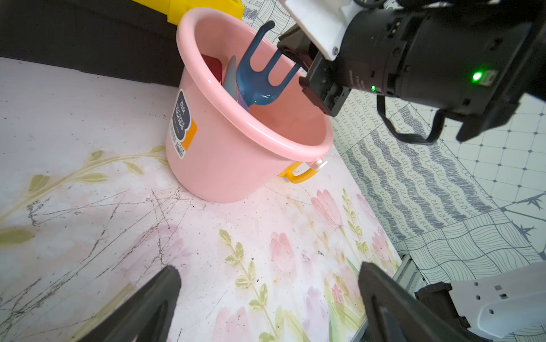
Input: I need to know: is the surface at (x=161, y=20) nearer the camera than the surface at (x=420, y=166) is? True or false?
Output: true
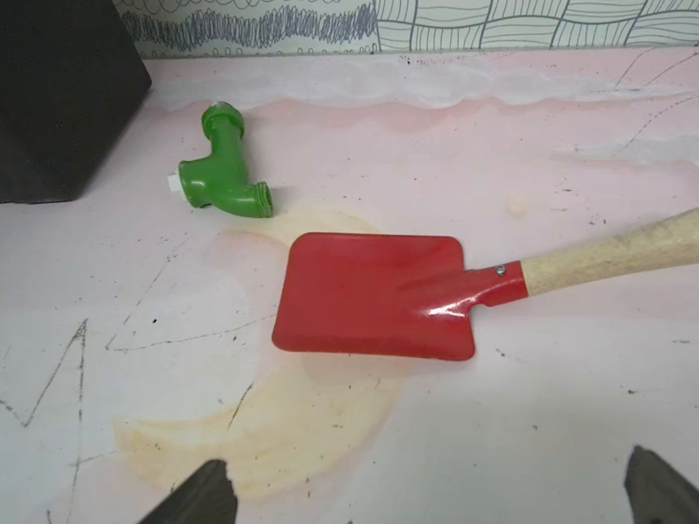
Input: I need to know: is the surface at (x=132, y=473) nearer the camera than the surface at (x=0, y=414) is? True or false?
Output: true
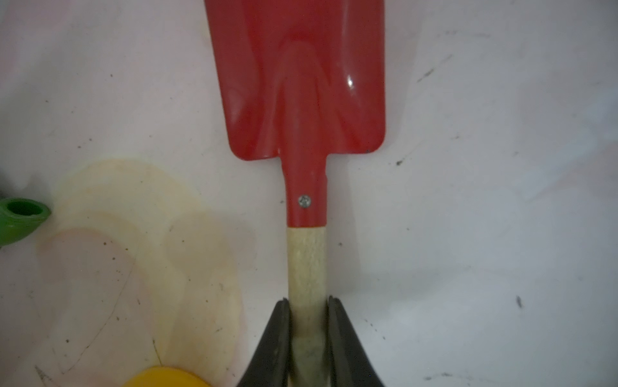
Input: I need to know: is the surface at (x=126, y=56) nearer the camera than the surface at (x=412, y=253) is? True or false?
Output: false
